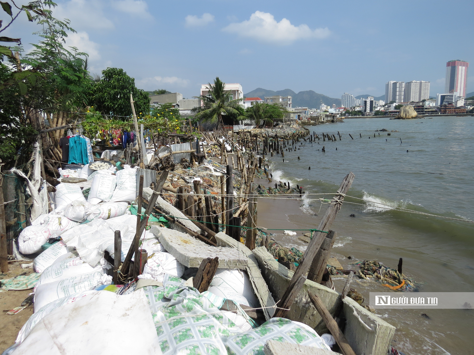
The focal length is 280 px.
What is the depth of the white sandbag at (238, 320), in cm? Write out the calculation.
Edges: (224, 310), (247, 330)
Physical span ~ 30.1 cm
Span in pixels = sqrt((247 - 224)**2 + (330 - 310)**2) = 30 px
Distance from the camera = focal length * physical span / span in pixels = 280 * 30.1 / 30 = 280.9 cm
